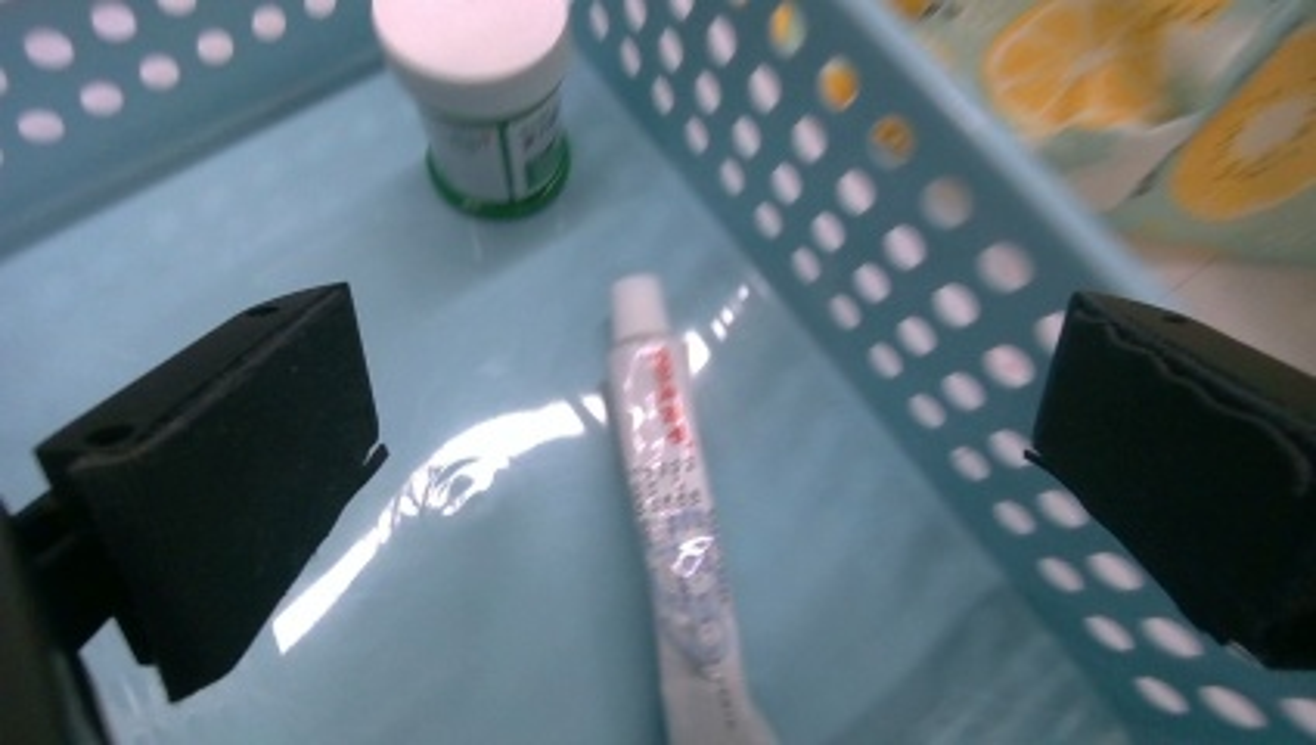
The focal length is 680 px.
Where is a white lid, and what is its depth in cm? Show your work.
Location: (476, 54)
Endpoints: (386, 58), (569, 58)
Size in pixels = 569 - 386 = 183 px
True size ≈ 3.7 cm
Depth = focal length * true size / size in pixels = 680 * 3.7 / 183 = 13.7 cm
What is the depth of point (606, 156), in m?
0.192
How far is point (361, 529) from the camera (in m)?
0.158
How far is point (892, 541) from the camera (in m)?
0.165
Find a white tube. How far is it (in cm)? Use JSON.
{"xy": [706, 690], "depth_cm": 13.4}
